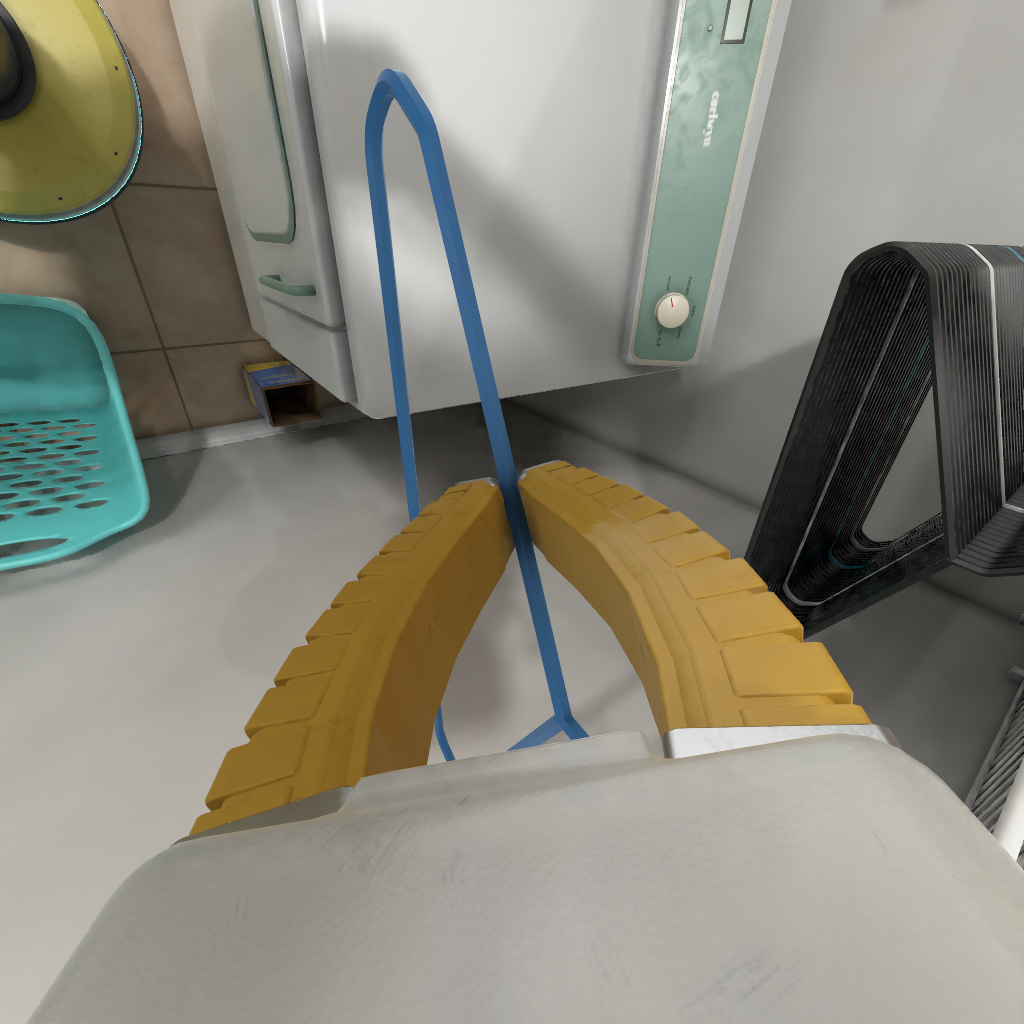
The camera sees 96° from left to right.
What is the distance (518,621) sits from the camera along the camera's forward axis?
2.325ft

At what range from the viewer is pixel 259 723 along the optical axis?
0.078m

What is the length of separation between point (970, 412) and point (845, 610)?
18.8 cm

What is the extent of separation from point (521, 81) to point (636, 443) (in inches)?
32.61

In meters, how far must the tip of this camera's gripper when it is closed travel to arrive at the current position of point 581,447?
1.167

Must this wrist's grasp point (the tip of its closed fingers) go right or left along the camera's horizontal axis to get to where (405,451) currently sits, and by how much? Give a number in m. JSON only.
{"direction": "left", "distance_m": 0.058}

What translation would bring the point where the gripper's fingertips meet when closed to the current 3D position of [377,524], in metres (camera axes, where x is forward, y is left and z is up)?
(0.768, 0.277, -0.027)

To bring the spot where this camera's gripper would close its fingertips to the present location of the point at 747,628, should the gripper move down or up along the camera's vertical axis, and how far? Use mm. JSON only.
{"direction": "down", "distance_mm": 19}

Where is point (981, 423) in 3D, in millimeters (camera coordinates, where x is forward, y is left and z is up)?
(379, -388, 73)

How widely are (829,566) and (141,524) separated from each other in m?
1.235

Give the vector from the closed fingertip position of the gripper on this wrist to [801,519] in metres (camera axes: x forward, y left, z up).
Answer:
(0.372, -0.340, -0.010)

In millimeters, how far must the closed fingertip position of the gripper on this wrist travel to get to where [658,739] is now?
497

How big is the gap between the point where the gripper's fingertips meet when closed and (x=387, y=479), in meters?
0.992

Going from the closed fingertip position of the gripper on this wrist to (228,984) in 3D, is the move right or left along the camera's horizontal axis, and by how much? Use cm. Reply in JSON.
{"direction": "left", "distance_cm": 2.5}

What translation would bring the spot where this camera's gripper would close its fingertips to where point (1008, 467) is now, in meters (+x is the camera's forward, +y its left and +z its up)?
(0.260, -0.463, 0.041)

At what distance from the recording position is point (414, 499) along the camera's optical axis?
0.259 meters

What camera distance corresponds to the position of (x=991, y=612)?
74.8cm

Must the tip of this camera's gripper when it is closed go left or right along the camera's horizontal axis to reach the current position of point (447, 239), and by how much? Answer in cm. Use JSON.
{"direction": "left", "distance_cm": 2.2}

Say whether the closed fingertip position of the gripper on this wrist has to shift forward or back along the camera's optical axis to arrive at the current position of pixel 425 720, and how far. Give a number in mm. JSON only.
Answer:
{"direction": "back", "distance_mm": 69}

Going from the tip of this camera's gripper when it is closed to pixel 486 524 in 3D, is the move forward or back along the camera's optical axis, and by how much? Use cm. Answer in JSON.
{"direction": "back", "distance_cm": 2.3}
